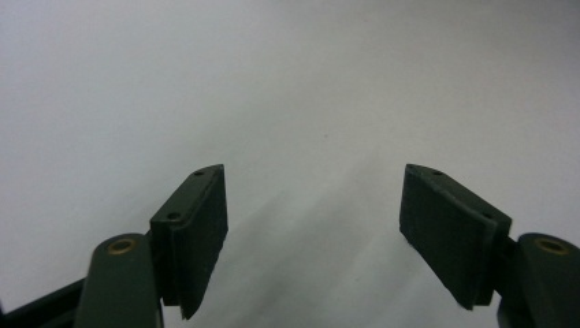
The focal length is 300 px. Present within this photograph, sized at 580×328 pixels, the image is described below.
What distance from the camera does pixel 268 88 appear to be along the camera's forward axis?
6.29 inches

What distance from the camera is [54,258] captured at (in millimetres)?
116

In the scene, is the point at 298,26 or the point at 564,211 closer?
the point at 564,211

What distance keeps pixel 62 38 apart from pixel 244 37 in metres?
0.108

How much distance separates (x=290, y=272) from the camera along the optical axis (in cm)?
11.5

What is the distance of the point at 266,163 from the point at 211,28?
0.333 feet

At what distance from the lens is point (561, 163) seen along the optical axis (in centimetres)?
14.1

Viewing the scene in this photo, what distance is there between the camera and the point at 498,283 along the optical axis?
0.066 metres

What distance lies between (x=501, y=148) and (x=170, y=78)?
0.174m

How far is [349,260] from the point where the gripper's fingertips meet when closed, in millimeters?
34

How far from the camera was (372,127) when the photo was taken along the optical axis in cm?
14.9

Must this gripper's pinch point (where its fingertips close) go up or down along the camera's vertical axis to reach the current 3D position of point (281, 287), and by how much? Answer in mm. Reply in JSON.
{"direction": "down", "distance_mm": 40}

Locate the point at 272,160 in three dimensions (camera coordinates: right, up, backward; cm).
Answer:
(-0.8, 0.2, -13.9)

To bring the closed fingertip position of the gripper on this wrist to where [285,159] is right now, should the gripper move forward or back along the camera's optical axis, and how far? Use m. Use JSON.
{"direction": "forward", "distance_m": 0.026}

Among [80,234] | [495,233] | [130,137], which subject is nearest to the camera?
[495,233]

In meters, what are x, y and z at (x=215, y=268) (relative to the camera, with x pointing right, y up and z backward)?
(-0.029, -0.041, -0.116)

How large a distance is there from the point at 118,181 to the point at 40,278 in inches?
1.77

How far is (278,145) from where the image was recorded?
14.3cm

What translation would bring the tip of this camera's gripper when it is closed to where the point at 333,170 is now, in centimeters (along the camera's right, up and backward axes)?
(1.0, 0.5, -2.3)

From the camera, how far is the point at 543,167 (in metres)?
0.140

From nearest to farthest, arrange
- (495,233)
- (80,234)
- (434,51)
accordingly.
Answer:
1. (495,233)
2. (80,234)
3. (434,51)

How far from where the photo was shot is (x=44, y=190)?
0.130 m

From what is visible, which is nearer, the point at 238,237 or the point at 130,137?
the point at 238,237

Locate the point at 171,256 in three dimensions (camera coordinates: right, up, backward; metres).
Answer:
(-0.027, -0.021, -0.066)

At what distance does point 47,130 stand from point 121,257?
4.88 inches

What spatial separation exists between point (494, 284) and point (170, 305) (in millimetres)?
75

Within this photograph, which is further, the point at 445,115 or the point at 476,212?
the point at 445,115
